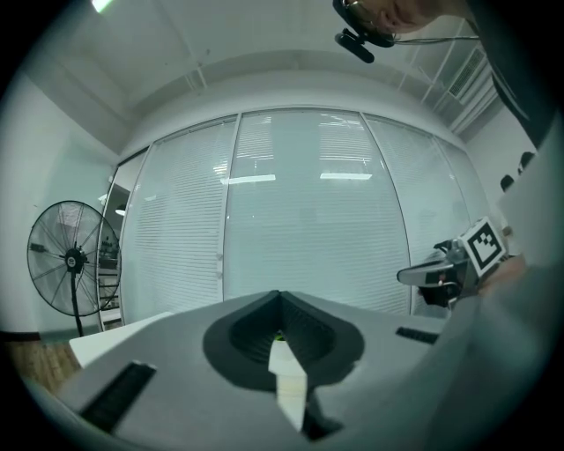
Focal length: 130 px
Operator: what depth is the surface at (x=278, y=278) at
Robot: 63 centimeters
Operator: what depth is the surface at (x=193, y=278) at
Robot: 65 centimeters
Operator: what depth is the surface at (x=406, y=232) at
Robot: 64 centimeters
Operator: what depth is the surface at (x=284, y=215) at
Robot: 71 centimeters
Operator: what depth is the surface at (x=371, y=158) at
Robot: 78 centimeters
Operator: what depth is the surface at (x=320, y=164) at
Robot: 78 centimeters
